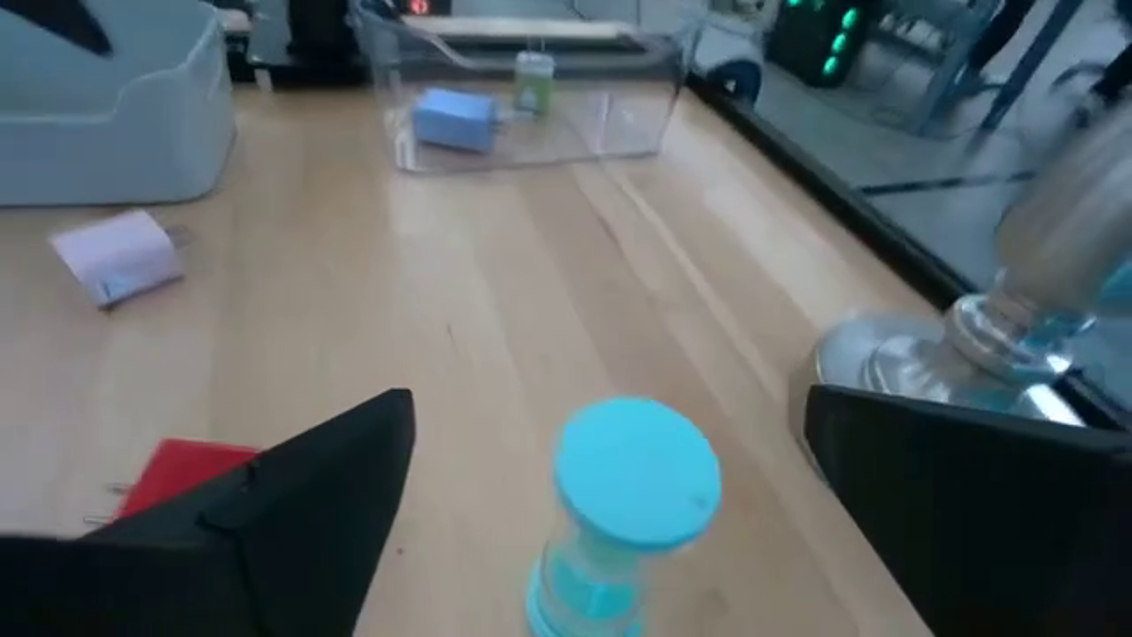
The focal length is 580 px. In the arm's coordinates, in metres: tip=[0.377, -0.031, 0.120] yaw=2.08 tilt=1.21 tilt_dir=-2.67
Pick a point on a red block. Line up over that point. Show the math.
Red block: at (186, 460)
Going straight down, the gripper lands at: (588, 527)
Error right in the picture ≈ -0.138 m
Error up in the picture ≈ 0.052 m
Picture right, in the arm's axes = (cos(yaw), sin(yaw)) = (cos(2.08), sin(2.08)) = (-0.487, 0.873)
Picture up, in the arm's axes = (-sin(yaw), cos(yaw)) = (-0.873, -0.487)
Move = error right * picture right + error up * picture up = -0.138 * (-0.487, 0.873) + 0.052 * (-0.873, -0.487) = (0.022, -0.146) m
Goal = tip + move = (0.377, -0.031) + (0.022, -0.146) = (0.399, -0.177) m
Distance to move = sqrt(0.022^2 + (-0.146)^2) = 0.148 m
Lined up before moving (within 0.02 m)? 0.148 >= 0.02, so no
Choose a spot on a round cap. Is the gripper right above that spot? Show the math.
Round cap: at (639, 485)
Going straight down, the gripper lands at: (588, 527)
Error right in the picture ≈ 0.014 m
Error up in the picture ≈ 0.012 m
Picture right, in the arm's axes = (cos(yaw), sin(yaw)) = (cos(2.08), sin(2.08)) = (-0.487, 0.873)
Picture up, in the arm's axes = (-sin(yaw), cos(yaw)) = (-0.873, -0.487)
Move = error right * picture right + error up * picture up = 0.014 * (-0.487, 0.873) + 0.012 * (-0.873, -0.487) = (-0.017, 0.006) m
Goal = tip + move = (0.377, -0.031) + (-0.017, 0.006) = (0.360, -0.025) m
Distance to move = sqrt((-0.017)^2 + 0.006^2) = 0.018 m
Lined up (within 0.02 m)? 0.018 < 0.02, so yes
